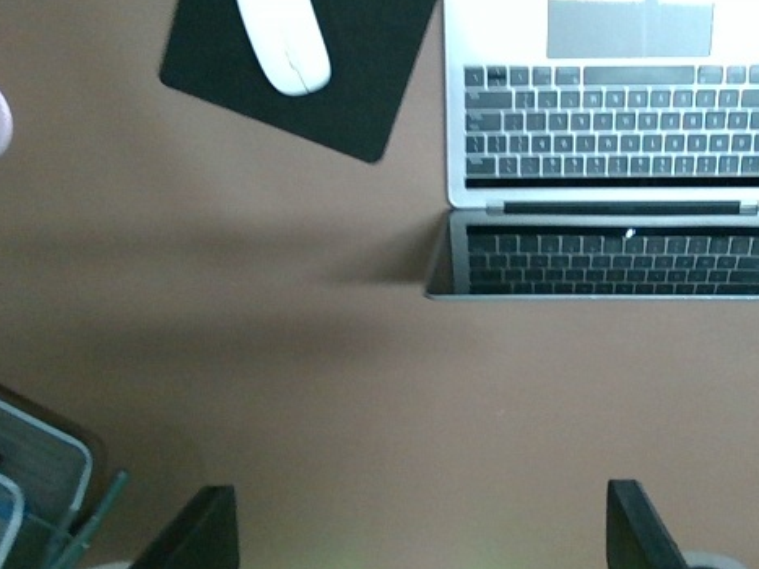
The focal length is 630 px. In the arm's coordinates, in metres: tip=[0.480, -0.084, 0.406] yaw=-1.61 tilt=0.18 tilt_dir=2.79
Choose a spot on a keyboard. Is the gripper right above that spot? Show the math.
Keyboard: at (616, 125)
Where the gripper would land: (476, 222)
Offset right in the image ~ 0.117 m
Offset up in the image ~ 0.074 m
Image right, in the arm's axes = (cos(yaw), sin(yaw)) = (cos(-1.61), sin(-1.61)) = (-0.039, -0.999)
Image up, in the arm's axes = (-sin(yaw), cos(yaw)) = (0.999, -0.039)
Move = offset right * image right + offset up * image up = 0.117 * (-0.039, -0.999) + 0.074 * (0.999, -0.039) = (0.069, -0.120) m
New position = tip + move = (0.480, -0.084) + (0.069, -0.120) = (0.549, -0.204) m
Distance to move = sqrt(0.069**2 + (-0.120)**2) = 0.138 m
Lined up (within 0.02 m)? 0.138 >= 0.02, so no
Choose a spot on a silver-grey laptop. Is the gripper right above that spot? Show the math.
Silver-grey laptop: at (628, 82)
Where the gripper would land: (476, 222)
Offset right in the image ~ 0.125 m
Offset up in the image ~ 0.109 m
Image right, in the arm's axes = (cos(yaw), sin(yaw)) = (cos(-1.61), sin(-1.61)) = (-0.039, -0.999)
Image up, in the arm's axes = (-sin(yaw), cos(yaw)) = (0.999, -0.039)
Move = offset right * image right + offset up * image up = 0.125 * (-0.039, -0.999) + 0.109 * (0.999, -0.039) = (0.104, -0.129) m
New position = tip + move = (0.480, -0.084) + (0.104, -0.129) = (0.584, -0.213) m
Distance to move = sqrt(0.104**2 + (-0.129)**2) = 0.166 m
Lined up (within 0.02 m)? 0.166 >= 0.02, so no
